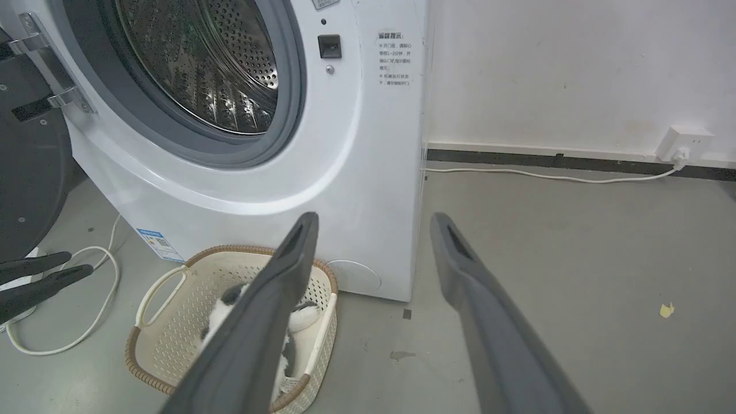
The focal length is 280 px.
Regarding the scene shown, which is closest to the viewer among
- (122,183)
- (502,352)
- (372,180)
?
(502,352)

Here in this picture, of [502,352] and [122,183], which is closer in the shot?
[502,352]

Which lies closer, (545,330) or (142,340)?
(142,340)

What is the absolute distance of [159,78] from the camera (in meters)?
0.466

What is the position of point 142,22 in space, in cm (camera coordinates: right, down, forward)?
(-35.8, -29.2, 43.3)

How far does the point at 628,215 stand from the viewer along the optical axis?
2.289ft

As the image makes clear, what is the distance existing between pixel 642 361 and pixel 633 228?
1.142 feet

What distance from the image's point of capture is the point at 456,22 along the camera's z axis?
2.176 ft

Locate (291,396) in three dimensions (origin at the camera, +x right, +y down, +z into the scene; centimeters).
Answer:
(-9.1, 23.7, 33.9)

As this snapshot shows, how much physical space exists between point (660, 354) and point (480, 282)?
0.681 meters

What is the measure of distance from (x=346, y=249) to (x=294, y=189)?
133 mm

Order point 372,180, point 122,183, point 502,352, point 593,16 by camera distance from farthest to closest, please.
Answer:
1. point 593,16
2. point 122,183
3. point 372,180
4. point 502,352

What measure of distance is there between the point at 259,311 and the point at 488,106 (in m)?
0.857

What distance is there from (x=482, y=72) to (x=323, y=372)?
0.777 meters

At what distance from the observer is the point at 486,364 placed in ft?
0.203

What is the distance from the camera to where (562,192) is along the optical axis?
779 mm

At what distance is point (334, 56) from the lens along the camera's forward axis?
0.939 feet

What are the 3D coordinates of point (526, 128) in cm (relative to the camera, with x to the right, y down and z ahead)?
(46.3, -21.6, 79.5)

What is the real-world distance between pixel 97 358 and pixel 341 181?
0.647 metres

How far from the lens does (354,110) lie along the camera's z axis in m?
0.317

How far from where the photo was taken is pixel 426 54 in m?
0.251

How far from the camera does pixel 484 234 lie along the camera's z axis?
0.701 metres

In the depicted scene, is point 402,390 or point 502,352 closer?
point 502,352
